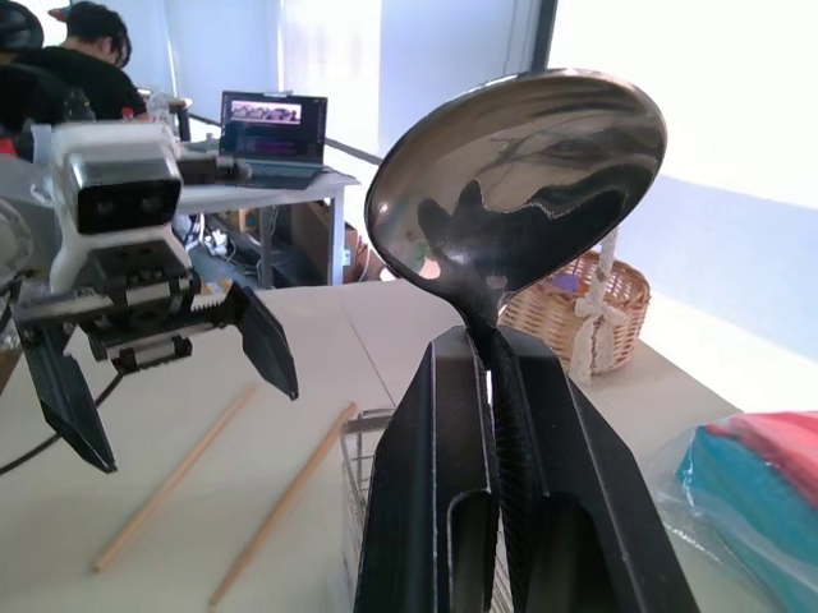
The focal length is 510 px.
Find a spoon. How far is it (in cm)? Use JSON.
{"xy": [518, 175], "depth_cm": 10.0}
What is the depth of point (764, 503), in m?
0.378
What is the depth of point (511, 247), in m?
0.103
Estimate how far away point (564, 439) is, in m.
0.065
